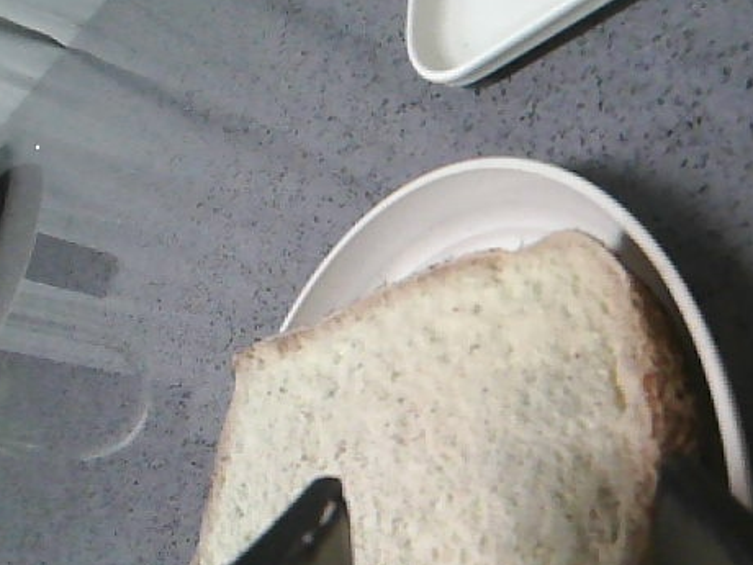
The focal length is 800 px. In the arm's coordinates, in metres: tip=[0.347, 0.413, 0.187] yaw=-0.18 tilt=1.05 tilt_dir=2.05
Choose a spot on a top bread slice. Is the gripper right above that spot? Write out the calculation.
Top bread slice: pixel (495, 403)
Spot straight below the gripper: (628, 541)
Gap right in the picture ~ -0.031 m
Gap up in the picture ~ 0.030 m
Picture right, in the arm's axes = (cos(yaw), sin(yaw)) = (cos(-0.18), sin(-0.18)) = (0.984, -0.179)
Picture up, in the arm's axes = (-sin(yaw), cos(yaw)) = (0.179, 0.984)
Move = gap right * picture right + gap up * picture up = -0.031 * (0.984, -0.179) + 0.030 * (0.179, 0.984) = (-0.025, 0.035) m
New position = tip + move = (0.347, 0.413) + (-0.025, 0.035) = (0.322, 0.448) m
Length of the move = sqrt((-0.025)**2 + 0.035**2) = 0.043 m
Lined up (within 0.02 m)? 0.043 >= 0.02, so no
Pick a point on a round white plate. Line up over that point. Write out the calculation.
Round white plate: pixel (500, 202)
Spot straight below the gripper: (628, 541)
Gap right in the picture ~ -0.052 m
Gap up in the picture ~ 0.095 m
Picture right, in the arm's axes = (cos(yaw), sin(yaw)) = (cos(-0.18), sin(-0.18)) = (0.984, -0.179)
Picture up, in the arm's axes = (-sin(yaw), cos(yaw)) = (0.179, 0.984)
Move = gap right * picture right + gap up * picture up = -0.052 * (0.984, -0.179) + 0.095 * (0.179, 0.984) = (-0.034, 0.103) m
New position = tip + move = (0.347, 0.413) + (-0.034, 0.103) = (0.313, 0.516) m
Length of the move = sqrt((-0.034)**2 + 0.103**2) = 0.108 m
Lined up already (within 0.02 m)? 0.108 >= 0.02, so no
